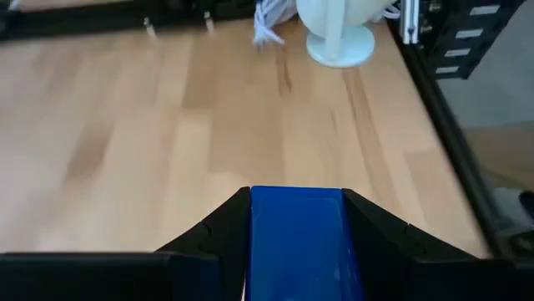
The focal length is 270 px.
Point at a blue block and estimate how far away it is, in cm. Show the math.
Position in the image: (303, 267)
Edge pixels: (250, 243), (351, 243)
Size in the image = 351 - 250 = 101 px
Actual size ≈ 3.2 cm
Depth = focal length × actual size / size in the image = 270 × 3.2 / 101 = 8.6 cm
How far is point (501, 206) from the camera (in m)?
0.27
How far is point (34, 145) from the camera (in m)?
0.37
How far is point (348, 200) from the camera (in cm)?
9.5
